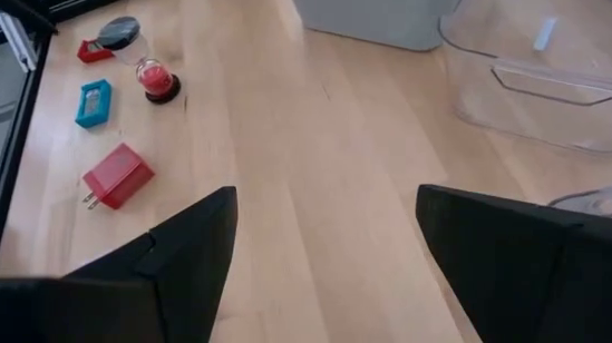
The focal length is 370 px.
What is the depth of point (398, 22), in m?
0.38
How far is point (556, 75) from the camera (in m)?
0.24
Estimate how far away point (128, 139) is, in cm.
43.5
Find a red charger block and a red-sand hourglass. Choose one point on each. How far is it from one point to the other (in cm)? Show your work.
Red charger block: at (122, 174), depth ≈ 37.5 cm
Red-sand hourglass: at (122, 38), depth ≈ 37.3 cm
Difference in the image plane ≈ 14.0 cm
Depth difference = 37.5 − 37.3 = 0.2 cm
Total distance = √(difference in the image plane² + depth difference²) = √(14.0² + 0.2²) = 14.0 cm
